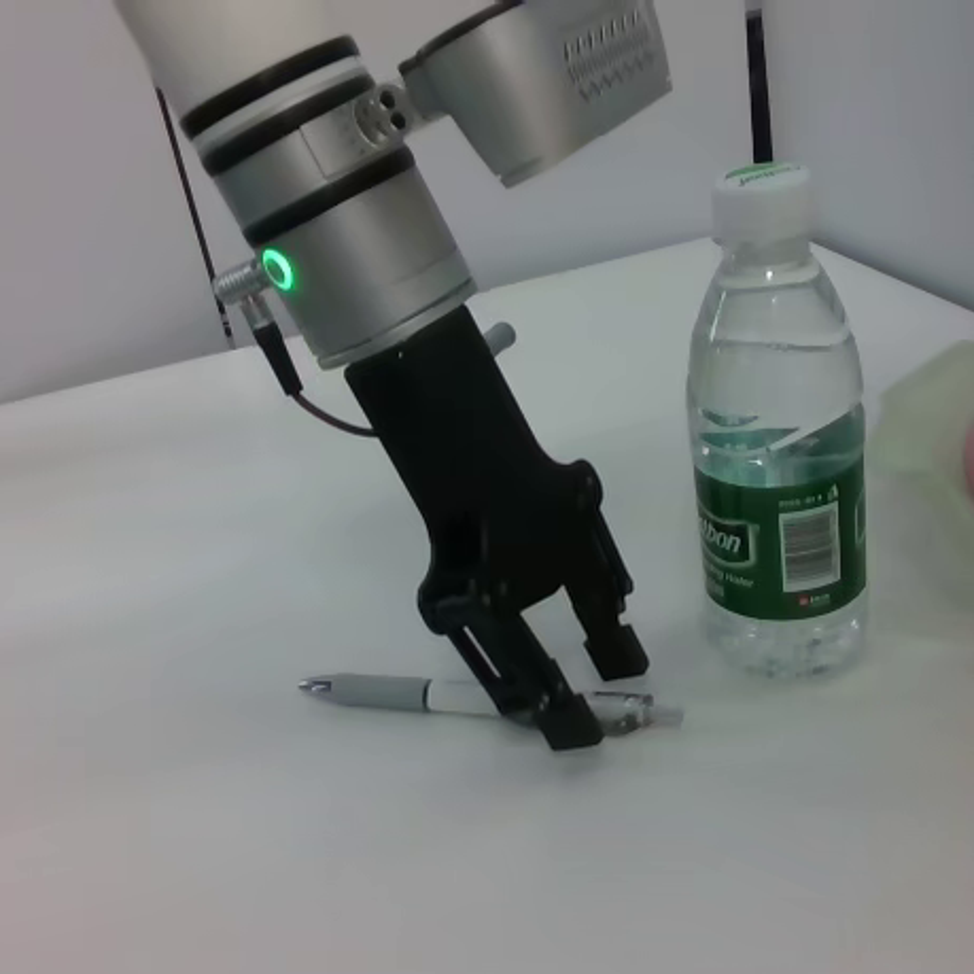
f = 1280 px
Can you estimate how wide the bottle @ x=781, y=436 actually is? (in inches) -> For the bottle @ x=781, y=436, the width is 2.3 inches.
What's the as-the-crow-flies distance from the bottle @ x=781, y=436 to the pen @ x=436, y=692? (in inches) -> The real-world distance between the bottle @ x=781, y=436 and the pen @ x=436, y=692 is approximately 6.6 inches.
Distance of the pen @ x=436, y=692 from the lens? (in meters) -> The estimated depth of the pen @ x=436, y=692 from the camera is 0.487 meters.
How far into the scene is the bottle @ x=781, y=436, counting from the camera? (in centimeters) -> The estimated depth of the bottle @ x=781, y=436 from the camera is 41.8 centimeters.
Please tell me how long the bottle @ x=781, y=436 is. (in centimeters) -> The length of the bottle @ x=781, y=436 is about 17.7 centimeters.
